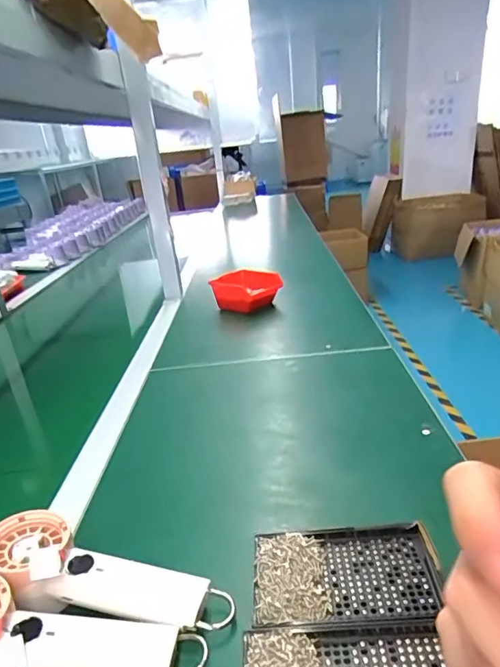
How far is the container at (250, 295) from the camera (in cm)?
103.1
